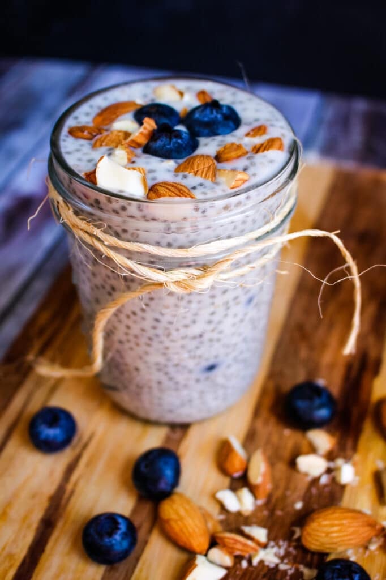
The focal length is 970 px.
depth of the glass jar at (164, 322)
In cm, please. 28.8 cm or so.
